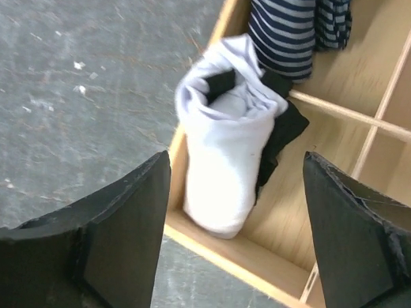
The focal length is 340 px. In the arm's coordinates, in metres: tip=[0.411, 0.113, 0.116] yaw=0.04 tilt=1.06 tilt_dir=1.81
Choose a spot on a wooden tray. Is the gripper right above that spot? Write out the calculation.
Wooden tray: pixel (238, 260)
Spot straight below the gripper: (261, 160)
Offset right in the image ≈ -0.021 m
Offset up in the image ≈ -0.060 m
Image right, in the arm's axes = (cos(yaw), sin(yaw)) = (cos(0.04), sin(0.04)) = (0.999, 0.040)
Image up, in the arm's axes = (-sin(yaw), cos(yaw)) = (-0.040, 0.999)
Move = offset right * image right + offset up * image up = -0.021 * (0.999, 0.040) + (-0.060) * (-0.040, 0.999) = (-0.019, -0.061) m
New position = tip + move = (0.411, 0.113) + (-0.019, -0.061) = (0.392, 0.052) m
Distance to move = sqrt((-0.019)^2 + (-0.061)^2) = 0.064 m
Lined up (within 0.02 m)? 0.064 >= 0.02, so no
